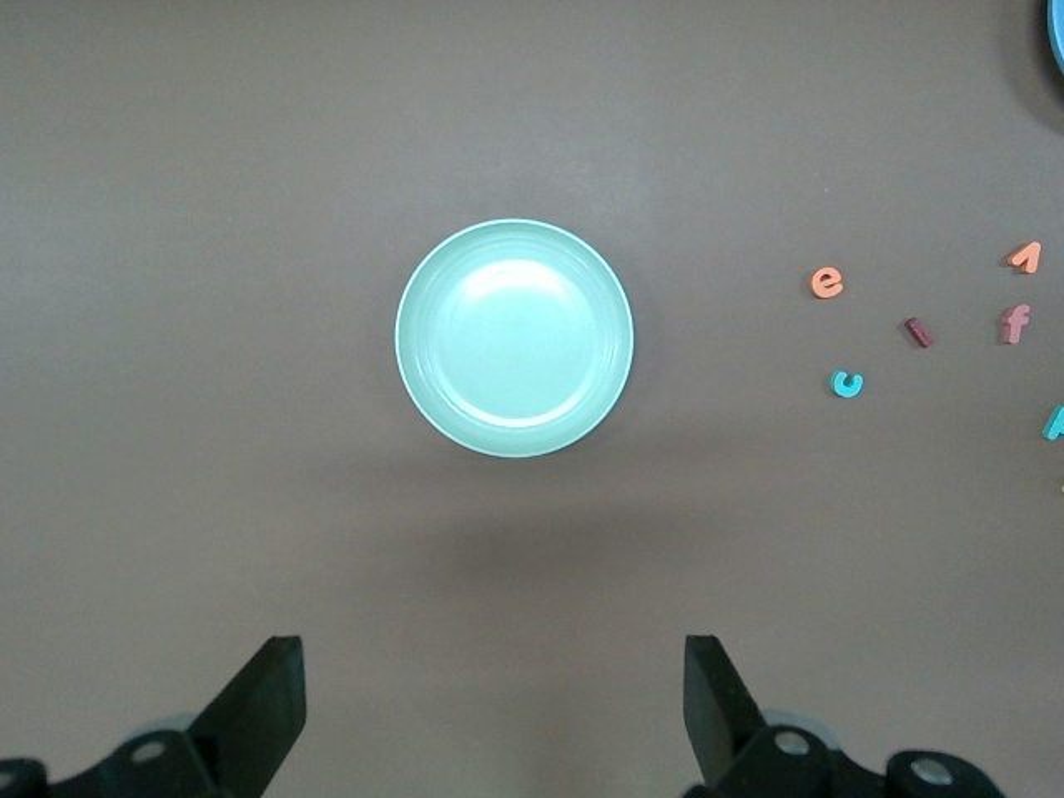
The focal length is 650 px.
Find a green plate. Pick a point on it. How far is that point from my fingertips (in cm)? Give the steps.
Where the fingertips would meet: at (496, 649), depth ≈ 16.4 cm
Green plate: at (516, 339), depth ≈ 55.2 cm
Ahead = object depth - fingertip depth = 55.2 - 16.4 = 38.8 cm
Right of the fingertips ≈ -0.8 cm
Down from the fingertips ≈ -11.9 cm
Straight-line distance = √(ahead² + right² + down²) = √(38.8² + (-0.8)² + (-11.9)²) = 40.6 cm
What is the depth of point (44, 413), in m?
0.573
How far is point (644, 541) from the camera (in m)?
0.583
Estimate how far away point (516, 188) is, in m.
0.541
